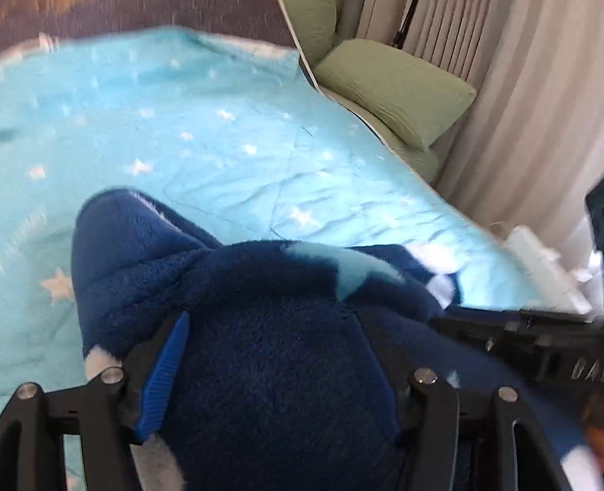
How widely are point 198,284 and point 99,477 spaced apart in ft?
0.265

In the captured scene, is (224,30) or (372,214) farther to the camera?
(224,30)

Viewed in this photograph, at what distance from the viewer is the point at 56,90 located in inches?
16.04

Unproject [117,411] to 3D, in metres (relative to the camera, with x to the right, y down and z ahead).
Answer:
(-0.044, 0.041, 0.057)

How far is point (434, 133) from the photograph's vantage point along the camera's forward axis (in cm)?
77.1

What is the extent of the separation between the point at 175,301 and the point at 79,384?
0.076 m

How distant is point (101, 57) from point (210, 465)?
757 mm

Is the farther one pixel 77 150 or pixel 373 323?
pixel 77 150

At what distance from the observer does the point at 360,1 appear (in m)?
0.992

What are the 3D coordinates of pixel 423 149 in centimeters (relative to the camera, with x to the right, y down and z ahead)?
(34.6, -26.5, 78.5)

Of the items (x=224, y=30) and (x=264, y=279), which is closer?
(x=264, y=279)

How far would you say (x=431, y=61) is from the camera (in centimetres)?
88.4

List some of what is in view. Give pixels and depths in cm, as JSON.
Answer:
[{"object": "dark blue fleece garment", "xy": [161, 265], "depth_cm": 11.3}, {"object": "light blue star-print bedcover", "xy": [231, 135], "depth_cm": 33.8}]

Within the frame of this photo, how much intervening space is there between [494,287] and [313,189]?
24.7 centimetres

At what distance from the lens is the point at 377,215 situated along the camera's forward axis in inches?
12.29

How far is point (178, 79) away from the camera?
57.9 cm

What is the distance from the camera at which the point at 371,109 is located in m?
0.852

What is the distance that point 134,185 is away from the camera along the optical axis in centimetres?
22.1
